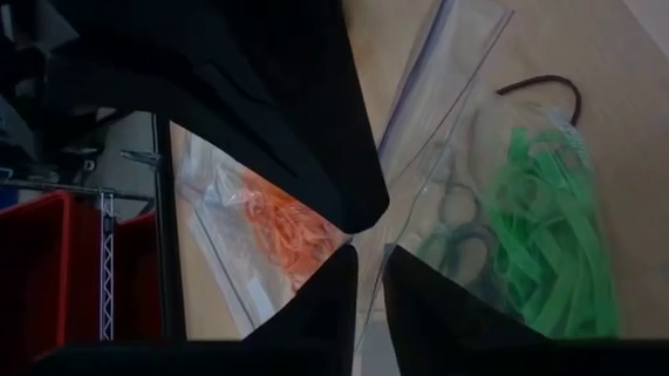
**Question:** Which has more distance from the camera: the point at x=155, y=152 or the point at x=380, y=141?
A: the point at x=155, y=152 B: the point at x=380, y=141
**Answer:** A: the point at x=155, y=152

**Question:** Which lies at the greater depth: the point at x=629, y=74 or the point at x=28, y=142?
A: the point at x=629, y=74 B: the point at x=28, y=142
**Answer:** A: the point at x=629, y=74

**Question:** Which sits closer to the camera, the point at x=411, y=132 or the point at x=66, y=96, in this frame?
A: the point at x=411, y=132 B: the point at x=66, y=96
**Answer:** B: the point at x=66, y=96

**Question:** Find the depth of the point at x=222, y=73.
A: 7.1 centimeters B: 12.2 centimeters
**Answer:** A: 7.1 centimeters

